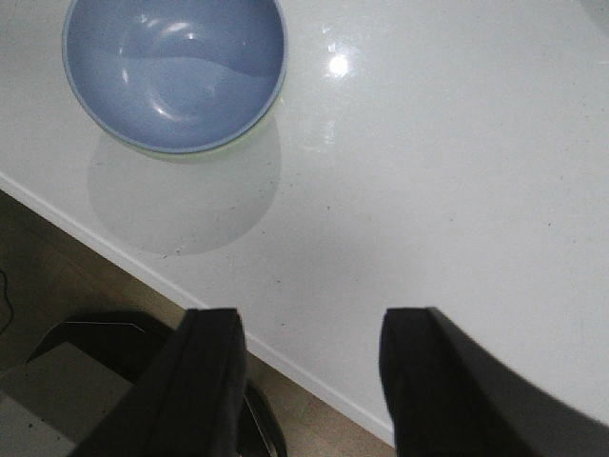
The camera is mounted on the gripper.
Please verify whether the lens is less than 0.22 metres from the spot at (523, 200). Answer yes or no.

No.

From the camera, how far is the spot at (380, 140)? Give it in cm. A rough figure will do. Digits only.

35

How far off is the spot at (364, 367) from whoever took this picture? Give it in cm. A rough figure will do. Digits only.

31

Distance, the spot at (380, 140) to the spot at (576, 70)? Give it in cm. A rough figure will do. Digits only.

17

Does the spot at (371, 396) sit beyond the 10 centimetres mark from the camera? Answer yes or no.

Yes.

